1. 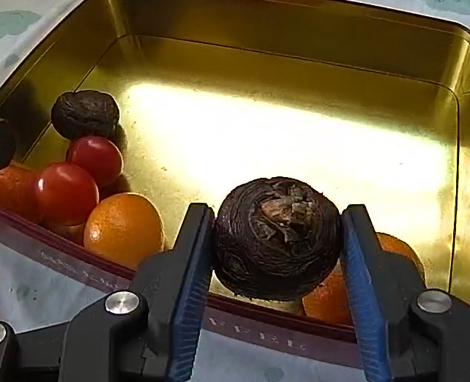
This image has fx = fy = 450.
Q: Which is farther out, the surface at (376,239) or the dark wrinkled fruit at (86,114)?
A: The dark wrinkled fruit at (86,114).
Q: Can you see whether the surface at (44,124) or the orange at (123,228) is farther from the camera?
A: The surface at (44,124).
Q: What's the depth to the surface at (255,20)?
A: 0.265 metres.
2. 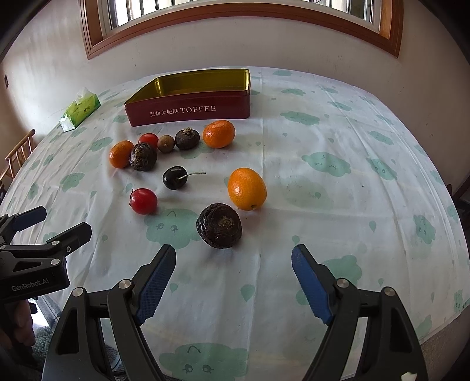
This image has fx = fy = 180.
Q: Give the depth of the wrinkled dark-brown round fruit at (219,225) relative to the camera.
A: 0.143 metres.
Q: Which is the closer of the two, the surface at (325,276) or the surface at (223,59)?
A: The surface at (325,276).
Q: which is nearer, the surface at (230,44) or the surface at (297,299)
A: The surface at (297,299).
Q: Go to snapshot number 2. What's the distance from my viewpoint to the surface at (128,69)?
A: 0.622 metres.
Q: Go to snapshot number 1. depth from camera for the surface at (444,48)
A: 0.227 metres.
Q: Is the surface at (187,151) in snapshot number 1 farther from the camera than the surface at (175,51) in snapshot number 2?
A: Nope.
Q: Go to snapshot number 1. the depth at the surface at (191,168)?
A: 0.239 metres.
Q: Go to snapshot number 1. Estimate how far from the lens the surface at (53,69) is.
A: 0.250 metres.
